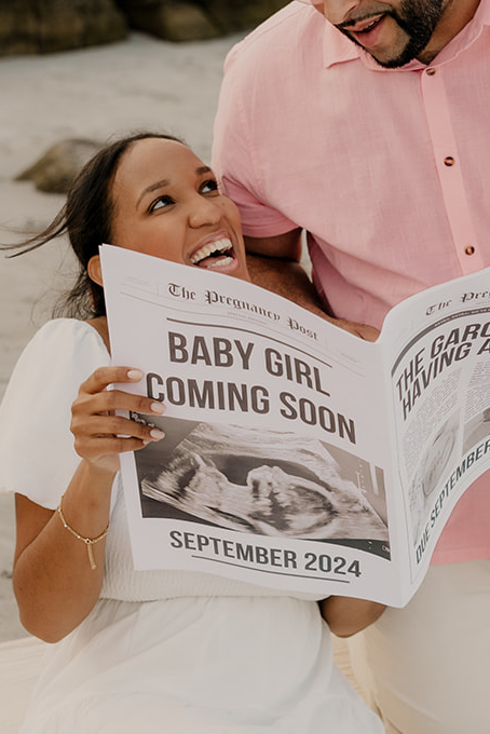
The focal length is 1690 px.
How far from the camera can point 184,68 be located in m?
9.09

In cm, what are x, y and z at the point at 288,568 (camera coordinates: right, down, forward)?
(5, 25, 206)

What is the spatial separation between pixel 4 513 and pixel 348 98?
64.6 inches

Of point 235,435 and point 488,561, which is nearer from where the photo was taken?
point 235,435

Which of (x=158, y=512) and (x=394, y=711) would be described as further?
(x=394, y=711)

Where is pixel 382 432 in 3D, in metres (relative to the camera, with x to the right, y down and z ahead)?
(0.16, 0.08, 1.96)

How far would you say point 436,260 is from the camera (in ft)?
8.66

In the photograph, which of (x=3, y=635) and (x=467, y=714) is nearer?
(x=467, y=714)

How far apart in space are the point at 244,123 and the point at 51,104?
18.4ft

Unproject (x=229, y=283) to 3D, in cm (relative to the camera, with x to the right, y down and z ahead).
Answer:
(-2, -9, 187)

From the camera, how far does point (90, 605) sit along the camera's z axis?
219cm

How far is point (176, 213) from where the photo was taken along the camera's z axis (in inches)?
91.1

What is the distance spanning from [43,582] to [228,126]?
3.03ft

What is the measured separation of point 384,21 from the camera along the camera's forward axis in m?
2.42

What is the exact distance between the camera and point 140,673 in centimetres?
221

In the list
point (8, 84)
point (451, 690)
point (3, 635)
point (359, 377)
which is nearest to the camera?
point (359, 377)

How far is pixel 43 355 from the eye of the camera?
2.29 metres

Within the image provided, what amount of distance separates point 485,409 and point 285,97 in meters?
0.72

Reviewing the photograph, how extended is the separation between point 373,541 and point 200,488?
23 centimetres

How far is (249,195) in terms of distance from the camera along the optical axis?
2778 mm

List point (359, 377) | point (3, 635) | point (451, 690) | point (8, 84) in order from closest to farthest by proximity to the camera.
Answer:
point (359, 377) < point (451, 690) < point (3, 635) < point (8, 84)

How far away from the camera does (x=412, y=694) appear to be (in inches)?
108

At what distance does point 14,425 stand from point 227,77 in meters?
0.88
